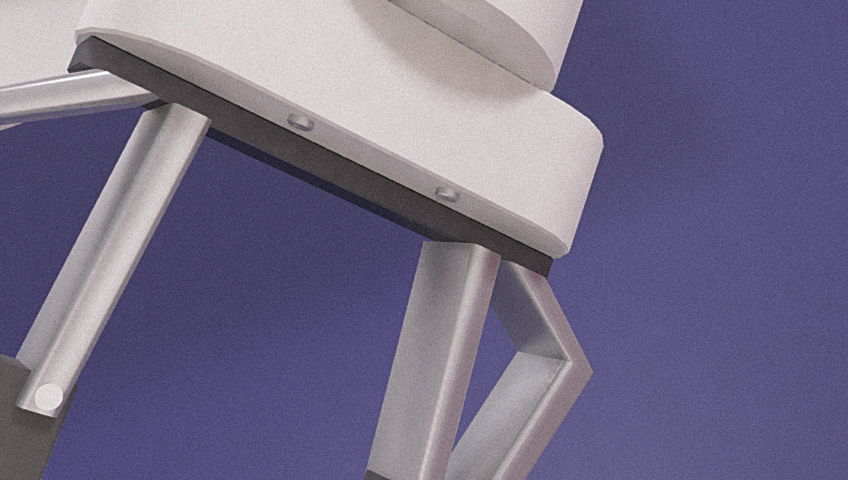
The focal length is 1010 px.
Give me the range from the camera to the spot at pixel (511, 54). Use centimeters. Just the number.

19.4

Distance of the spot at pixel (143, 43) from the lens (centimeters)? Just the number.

17.2

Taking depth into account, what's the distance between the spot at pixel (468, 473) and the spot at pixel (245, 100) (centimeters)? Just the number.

9.6

